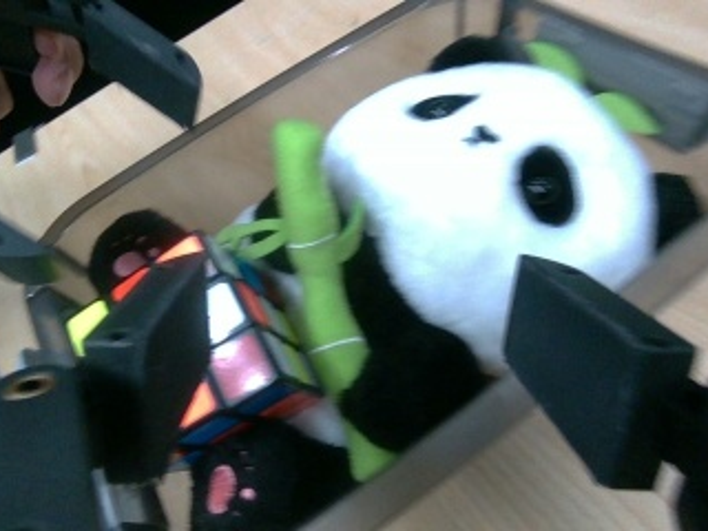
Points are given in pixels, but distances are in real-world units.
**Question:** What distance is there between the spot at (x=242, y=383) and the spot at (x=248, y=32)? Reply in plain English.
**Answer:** ~0.439 meters

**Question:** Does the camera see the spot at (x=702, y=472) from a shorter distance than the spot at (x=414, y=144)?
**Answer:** Yep

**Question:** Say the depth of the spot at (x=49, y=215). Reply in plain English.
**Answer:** About 0.379 meters.

